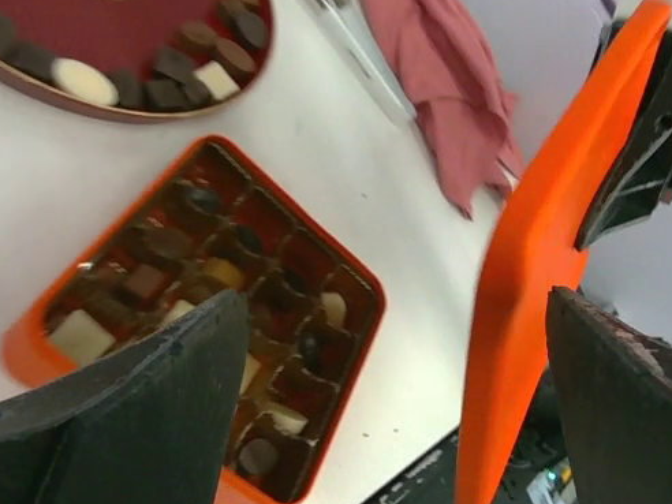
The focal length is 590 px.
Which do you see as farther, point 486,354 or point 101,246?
point 101,246

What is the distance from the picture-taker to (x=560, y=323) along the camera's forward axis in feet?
0.426

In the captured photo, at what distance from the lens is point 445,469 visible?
50.5cm

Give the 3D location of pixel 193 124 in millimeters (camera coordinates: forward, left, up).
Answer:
(469, 109, 99)

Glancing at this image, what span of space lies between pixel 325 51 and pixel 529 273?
1.670ft

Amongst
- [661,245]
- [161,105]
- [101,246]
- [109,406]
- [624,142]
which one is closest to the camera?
[109,406]

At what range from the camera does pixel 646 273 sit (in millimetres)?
792

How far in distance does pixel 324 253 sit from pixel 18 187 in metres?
0.197

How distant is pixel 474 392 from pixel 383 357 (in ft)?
1.070

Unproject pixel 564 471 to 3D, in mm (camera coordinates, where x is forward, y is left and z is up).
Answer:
(601, -239, -230)

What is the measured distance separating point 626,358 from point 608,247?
807 mm

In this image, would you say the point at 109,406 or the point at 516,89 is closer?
the point at 109,406

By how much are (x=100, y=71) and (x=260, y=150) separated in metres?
0.133

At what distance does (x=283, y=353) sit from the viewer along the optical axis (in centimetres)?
40.5

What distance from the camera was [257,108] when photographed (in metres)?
0.519

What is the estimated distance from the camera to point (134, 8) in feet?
1.534

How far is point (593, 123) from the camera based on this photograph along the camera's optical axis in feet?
0.554

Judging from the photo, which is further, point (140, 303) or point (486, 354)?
point (140, 303)

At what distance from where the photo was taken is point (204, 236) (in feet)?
1.302

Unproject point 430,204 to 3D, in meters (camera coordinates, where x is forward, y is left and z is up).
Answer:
(0.631, -0.104, 0.052)

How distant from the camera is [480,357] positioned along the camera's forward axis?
171 mm

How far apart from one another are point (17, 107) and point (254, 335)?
20.7 cm

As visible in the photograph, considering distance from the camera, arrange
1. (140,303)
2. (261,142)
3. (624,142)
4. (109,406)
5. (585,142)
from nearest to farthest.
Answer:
1. (109,406)
2. (585,142)
3. (624,142)
4. (140,303)
5. (261,142)
